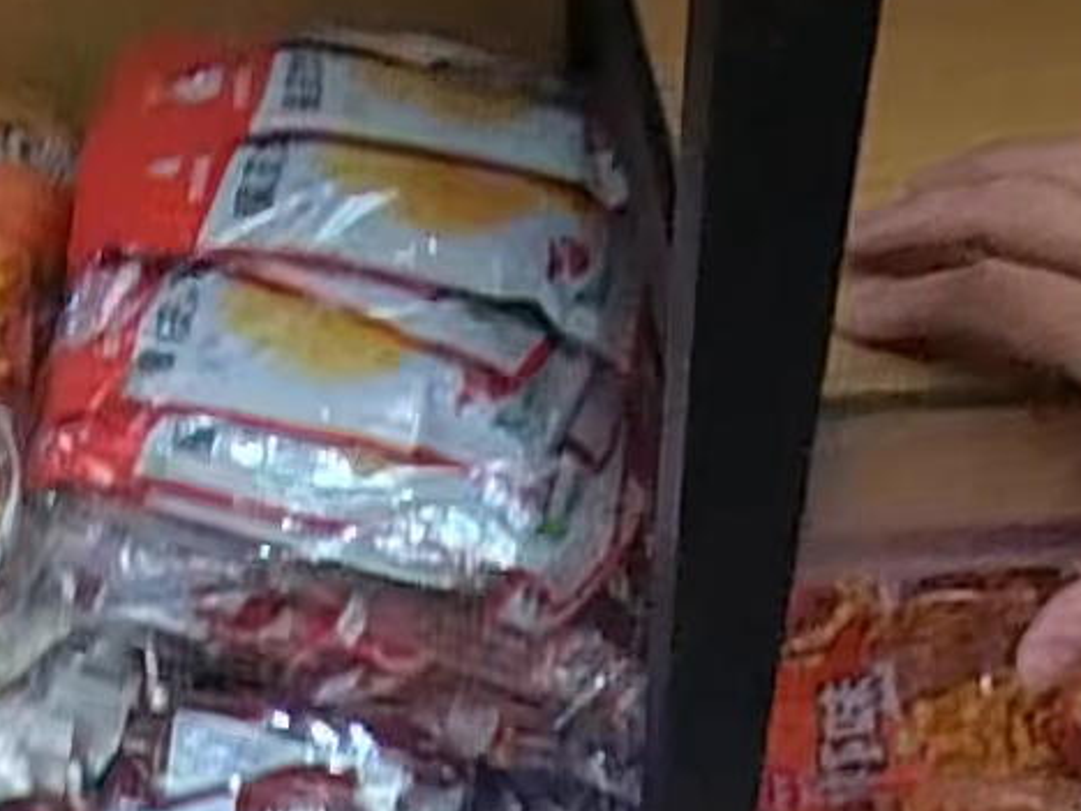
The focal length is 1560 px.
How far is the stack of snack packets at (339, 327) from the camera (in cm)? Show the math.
Edges: (55, 335), (638, 335)
Actual span ~ 21.6 cm
Span in pixels = 638 - 55 = 583 px
Depth = focal length * actual span / span in pixels = 1560 * 21.6 / 583 = 57.8 cm
